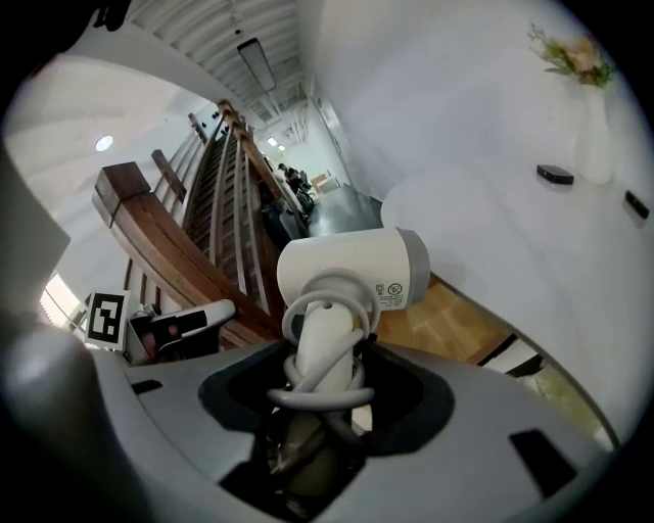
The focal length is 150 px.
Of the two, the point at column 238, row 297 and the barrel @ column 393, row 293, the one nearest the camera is the barrel @ column 393, row 293.
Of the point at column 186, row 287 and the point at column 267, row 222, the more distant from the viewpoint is the point at column 267, row 222.
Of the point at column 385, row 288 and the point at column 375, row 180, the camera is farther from the point at column 375, row 180.
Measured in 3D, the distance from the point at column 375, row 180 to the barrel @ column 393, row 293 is 201.3 centimetres.
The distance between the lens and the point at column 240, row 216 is 96.4 centimetres.
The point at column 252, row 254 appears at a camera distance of 116.2 centimetres.
